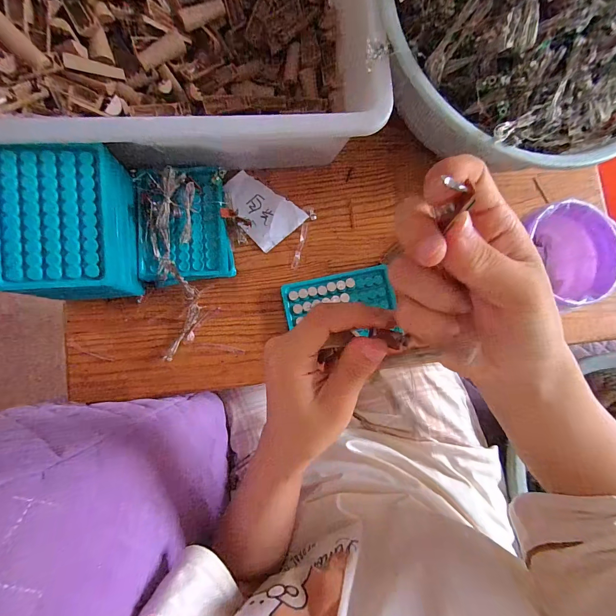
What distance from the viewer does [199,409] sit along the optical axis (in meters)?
0.356

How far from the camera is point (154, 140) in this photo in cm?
31.7

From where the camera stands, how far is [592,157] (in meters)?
0.312

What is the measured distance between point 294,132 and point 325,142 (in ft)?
0.113

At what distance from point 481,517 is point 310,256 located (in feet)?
1.119

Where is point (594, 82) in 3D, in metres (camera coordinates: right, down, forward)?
(0.269, -0.211, 0.313)

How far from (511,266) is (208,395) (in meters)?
0.366

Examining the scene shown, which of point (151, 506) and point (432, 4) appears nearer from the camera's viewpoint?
point (151, 506)

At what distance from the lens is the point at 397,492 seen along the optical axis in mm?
323

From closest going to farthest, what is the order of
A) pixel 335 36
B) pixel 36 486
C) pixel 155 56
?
pixel 36 486
pixel 155 56
pixel 335 36

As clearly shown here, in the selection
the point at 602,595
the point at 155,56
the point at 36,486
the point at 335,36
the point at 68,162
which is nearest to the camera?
the point at 36,486

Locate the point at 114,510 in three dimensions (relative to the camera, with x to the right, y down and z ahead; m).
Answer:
(-0.121, 0.127, 0.195)

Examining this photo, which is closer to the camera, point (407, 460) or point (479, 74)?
point (479, 74)

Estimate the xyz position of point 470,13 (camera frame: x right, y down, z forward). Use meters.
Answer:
(0.141, -0.257, 0.289)

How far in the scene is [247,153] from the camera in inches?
14.13

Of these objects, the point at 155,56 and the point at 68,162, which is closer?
the point at 68,162

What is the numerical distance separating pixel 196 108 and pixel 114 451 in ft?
1.123

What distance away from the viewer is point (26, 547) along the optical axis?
14.5 centimetres

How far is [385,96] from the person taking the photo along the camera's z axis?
30.2 centimetres

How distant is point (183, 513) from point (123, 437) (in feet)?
0.333

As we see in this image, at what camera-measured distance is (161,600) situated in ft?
0.688

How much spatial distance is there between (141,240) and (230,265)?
0.100 m

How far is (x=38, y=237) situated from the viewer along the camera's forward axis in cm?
27.9
